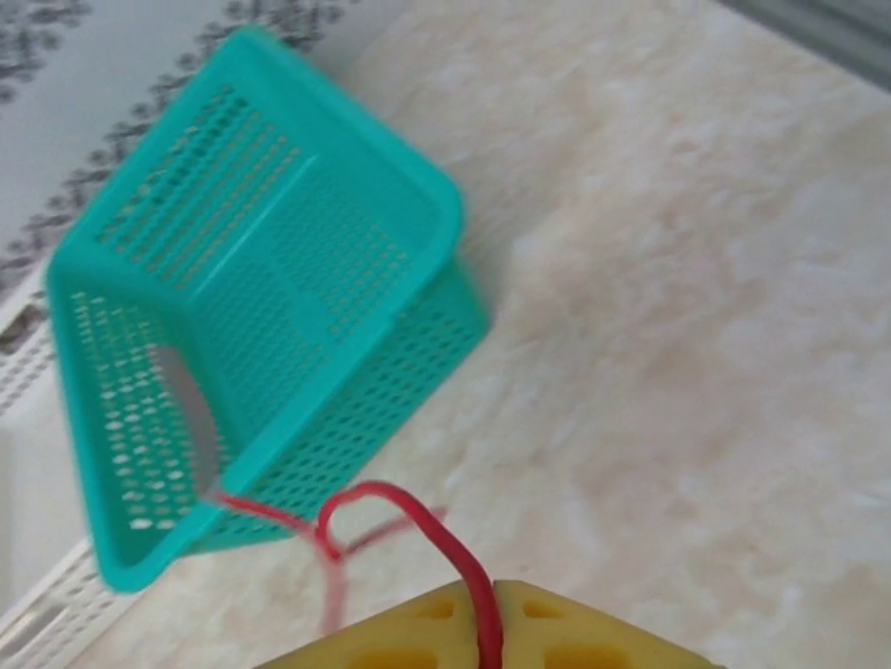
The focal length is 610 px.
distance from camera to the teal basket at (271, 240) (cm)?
Around 51.8 cm.
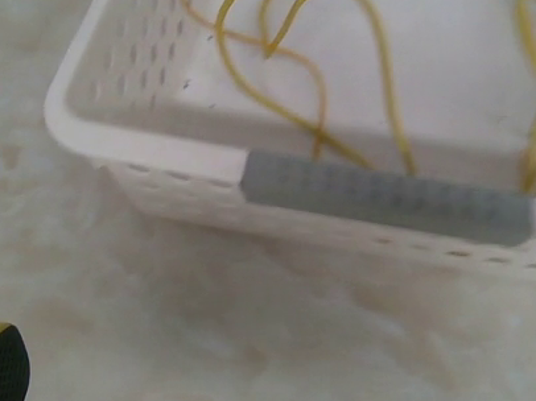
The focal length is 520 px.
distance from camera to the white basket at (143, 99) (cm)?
Around 21.6 cm.
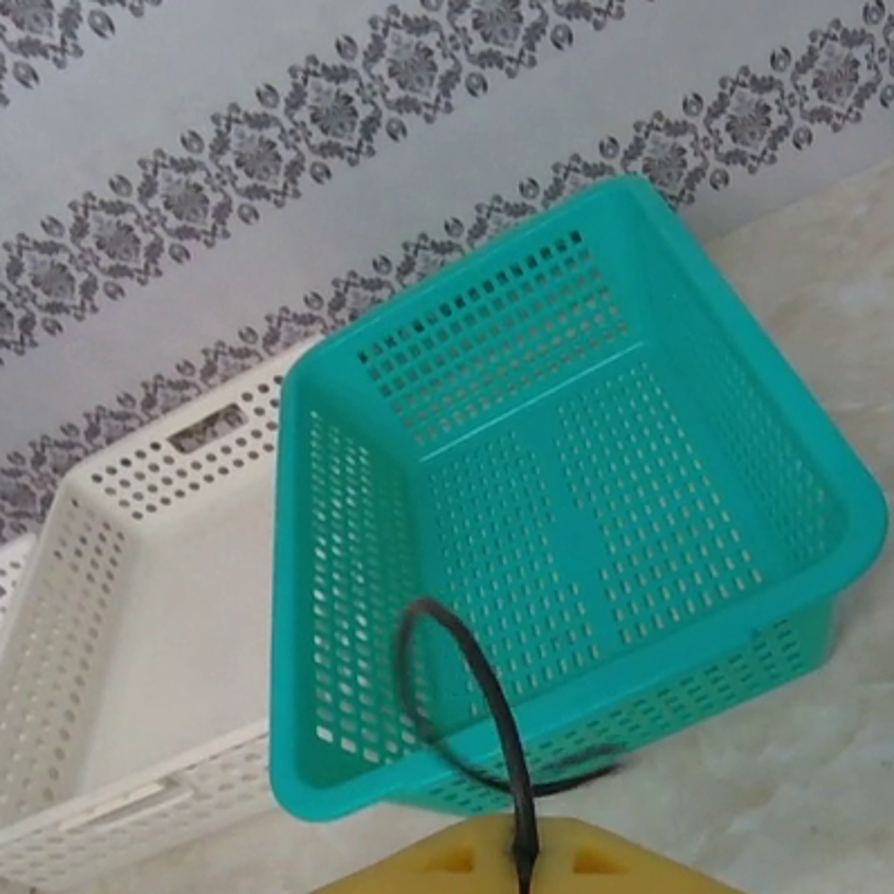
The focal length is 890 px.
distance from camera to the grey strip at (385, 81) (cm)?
Around 55.0 cm.
